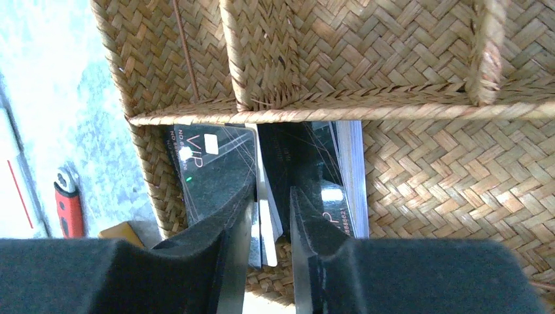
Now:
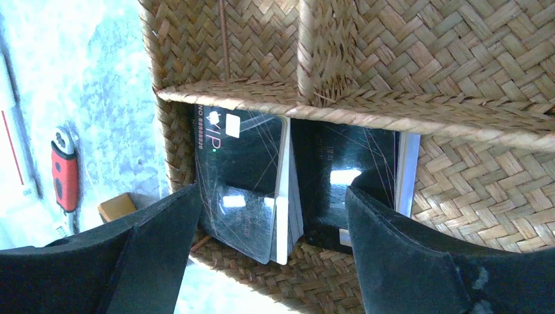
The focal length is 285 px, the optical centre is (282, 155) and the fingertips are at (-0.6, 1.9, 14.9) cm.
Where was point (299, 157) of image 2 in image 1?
[266, 161]
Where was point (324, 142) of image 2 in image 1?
[280, 145]
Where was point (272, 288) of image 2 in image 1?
[254, 286]
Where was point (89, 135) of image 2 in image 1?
[88, 171]
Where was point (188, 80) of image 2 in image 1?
[159, 106]
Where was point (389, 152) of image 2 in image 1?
[330, 145]
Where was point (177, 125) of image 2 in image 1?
[152, 147]
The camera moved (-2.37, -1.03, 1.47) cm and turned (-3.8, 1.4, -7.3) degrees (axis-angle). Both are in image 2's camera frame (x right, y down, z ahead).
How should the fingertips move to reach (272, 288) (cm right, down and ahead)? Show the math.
In image 1: (254, 286)
Lens distortion: small
Without the rotation = (254, 286) rotated by (3.8, -1.4, 7.3) degrees = (233, 259)
Disparity in x = 233 − 272 = -39 px
Pixels from centre = 233 − 282 = -49 px
Depth = (focal length × move right − pixels from centre × move ahead) / disparity = (285 × (-2.37) − (-49) × 1.47) / (-39) = (-675.45 − (-72.03)) / (-39) = -603.42 / (-39) = 15.5 cm
Right of the camera = (x − centre x) × depth / focal length = (272 − 282) × 15.5 / 285 = -0.5 cm
Down from the camera = (y − centre y) × depth / focal length = (288 − 155) × 15.5 / 285 = 7.2 cm
From the fingertips = (right, down, depth) − fingertips = (-0.5, 7.2, 15.5) − (-0.6, 1.9, 14.9) = (0.1, 5.3, 0.6) cm
Between the fingers? no
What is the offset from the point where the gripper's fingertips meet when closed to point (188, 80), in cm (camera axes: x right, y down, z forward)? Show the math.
In image 1: (159, 106)
Lens distortion: small
Without the rotation = (159, 106) rotated by (3.8, -1.4, 7.3) degrees = (157, 69)
Disparity in x = 157 − 188 = -31 px
Pixels from centre = 157 − 282 = -125 px
Depth = (focal length × move right − pixels from centre × move ahead) / disparity = (285 × (-2.37) − (-125) × 1.47) / (-31) = (-675.45 − (-183.75)) / (-31) = -491.7 / (-31) = 15.9 cm
Right of the camera = (x − centre x) × depth / focal length = (188 − 282) × 15.9 / 285 = -5.2 cm
Down from the camera = (y − centre y) × depth / focal length = (80 − 155) × 15.9 / 285 = -4.2 cm
From the fingertips = (right, down, depth) − fingertips = (-5.2, -4.2, 15.9) − (-0.6, 1.9, 14.9) = (-4.6, -6.1, 1.0) cm
Between the fingers? no
